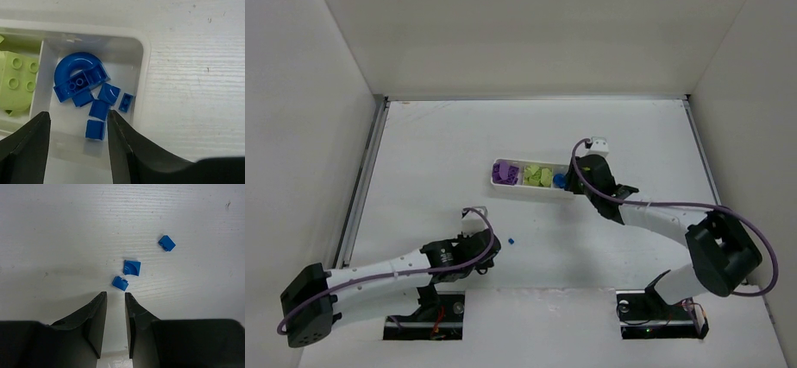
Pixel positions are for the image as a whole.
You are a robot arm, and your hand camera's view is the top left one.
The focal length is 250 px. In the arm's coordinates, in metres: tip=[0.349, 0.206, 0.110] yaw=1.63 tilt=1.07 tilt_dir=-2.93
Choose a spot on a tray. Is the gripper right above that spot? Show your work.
Tray: at (138, 48)
Spot straight below the gripper: (103, 119)
Gap right in the image ≈ 0.036 m
Gap up in the image ≈ 0.050 m
Image right, in the arm's axes = (cos(yaw), sin(yaw)) = (cos(1.63), sin(1.63)) = (-0.059, 0.998)
Image up, in the arm's axes = (-sin(yaw), cos(yaw)) = (-0.998, -0.059)
Move = gap right · image right + gap up · image up = 0.036 · (-0.059, 0.998) + 0.050 · (-0.998, -0.059) = (-0.052, 0.033) m
Target = tip + move = (0.349, 0.206) + (-0.052, 0.033) = (0.297, 0.239) m
Length of the move = √((-0.052)² + 0.033²) = 0.062 m
Lined up (within 0.02 m)? 0.062 ≥ 0.02, so no
